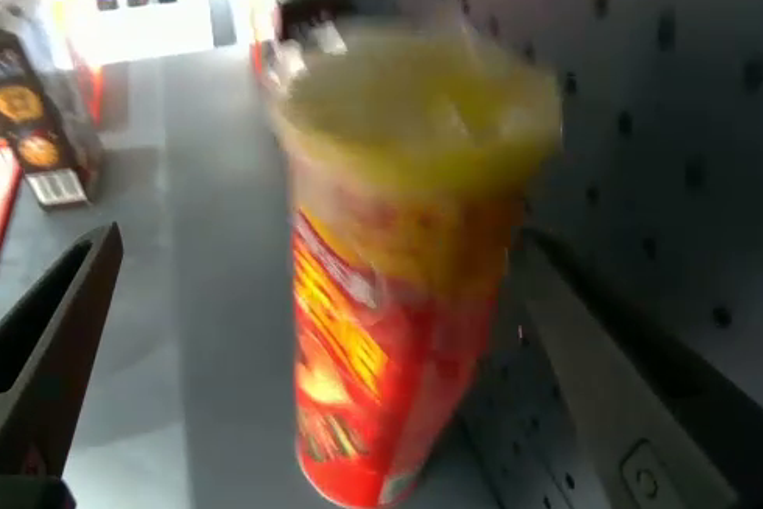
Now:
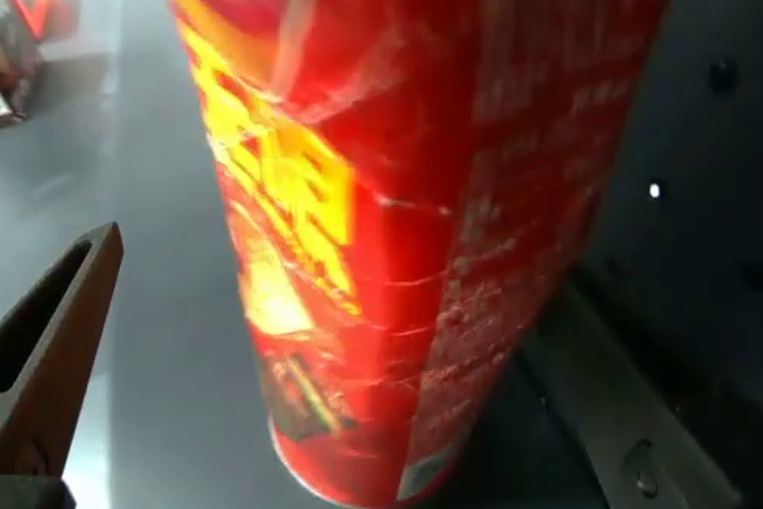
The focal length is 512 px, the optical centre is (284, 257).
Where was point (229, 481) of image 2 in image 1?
[270, 492]
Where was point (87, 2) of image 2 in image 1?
[134, 95]
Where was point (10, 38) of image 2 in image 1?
[88, 139]
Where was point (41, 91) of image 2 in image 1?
[105, 178]
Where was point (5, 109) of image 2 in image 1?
[81, 195]
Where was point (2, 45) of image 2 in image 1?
[84, 148]
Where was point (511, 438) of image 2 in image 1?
[449, 471]
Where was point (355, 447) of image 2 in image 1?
[360, 467]
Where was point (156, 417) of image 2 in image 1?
[218, 448]
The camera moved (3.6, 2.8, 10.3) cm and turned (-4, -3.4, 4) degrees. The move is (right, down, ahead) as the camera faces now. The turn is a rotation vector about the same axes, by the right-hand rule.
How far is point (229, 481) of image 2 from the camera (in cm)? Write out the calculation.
Same point in image 1: (270, 492)
Lens distortion: small
Without the rotation = (270, 492) rotated by (4, 3.4, -4) degrees = (315, 450)
Disparity in x = 315 - 229 = 86 px
Pixels from centre = 315 - 284 = 31 px
Depth = (focal length * move right - pixels from centre * move ahead) / disparity = (512 * 3.6 - 31 * 10.3) / 86 = (1843.2 - 319.3) / 86 = 1523.9 / 86 = 17.7 cm
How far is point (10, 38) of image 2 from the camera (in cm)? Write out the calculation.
Same point in image 1: (88, 139)
Lens distortion: small
Without the rotation = (88, 139) rotated by (4, 3.4, -4) degrees = (110, 117)
Disparity in x = 110 - 10 = 100 px
Pixels from centre = 110 - 284 = -174 px
Depth = (focal length * move right - pixels from centre * move ahead) / disparity = (512 * 3.6 - (-174) * 10.3) / 100 = (1843.2 - (-1792.2)) / 100 = 3635.4 / 100 = 36.4 cm
